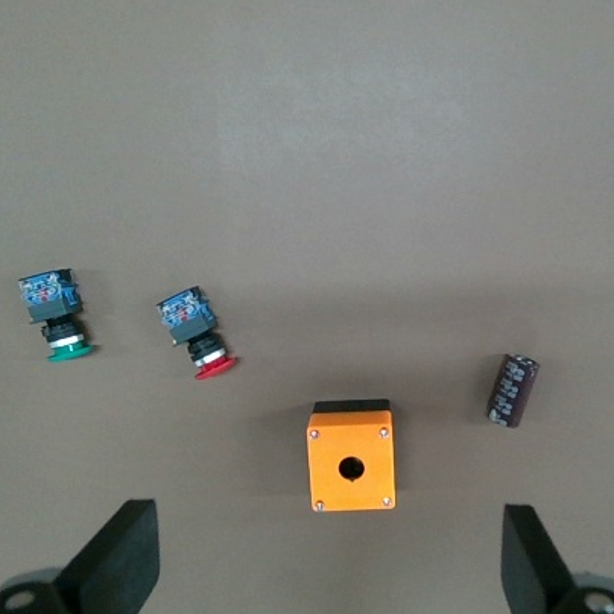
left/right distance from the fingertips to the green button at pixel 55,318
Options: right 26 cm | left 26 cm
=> left 26 cm
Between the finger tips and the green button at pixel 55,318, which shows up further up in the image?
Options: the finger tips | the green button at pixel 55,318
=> the green button at pixel 55,318
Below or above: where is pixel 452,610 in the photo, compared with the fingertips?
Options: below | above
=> below
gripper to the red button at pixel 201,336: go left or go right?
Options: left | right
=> left
